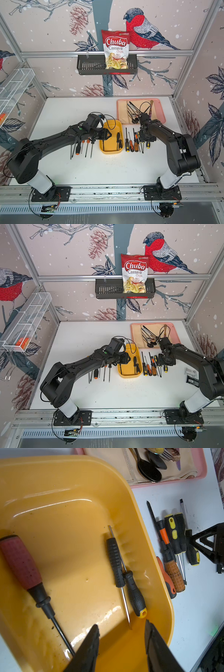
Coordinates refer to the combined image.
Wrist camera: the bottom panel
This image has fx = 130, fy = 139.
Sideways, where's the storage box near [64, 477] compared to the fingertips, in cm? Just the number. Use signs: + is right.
-6.2
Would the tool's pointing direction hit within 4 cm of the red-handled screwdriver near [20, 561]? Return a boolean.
false
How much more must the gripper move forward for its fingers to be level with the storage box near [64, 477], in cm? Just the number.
9.5
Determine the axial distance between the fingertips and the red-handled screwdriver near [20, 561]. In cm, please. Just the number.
5.2
